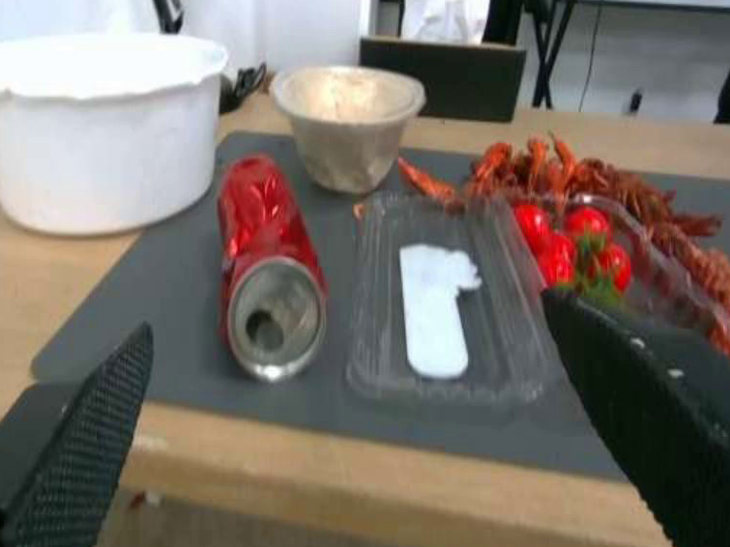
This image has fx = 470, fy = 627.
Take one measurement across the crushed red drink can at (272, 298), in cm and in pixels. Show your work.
Real size ~ 13.8 cm
Opposite edges: (269, 155), (275, 379)
Size in pixels = sqrt((275 - 269)**2 + (379 - 155)**2) = 224 px
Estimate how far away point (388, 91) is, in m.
0.517
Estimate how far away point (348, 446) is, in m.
0.231
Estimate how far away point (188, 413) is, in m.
0.245
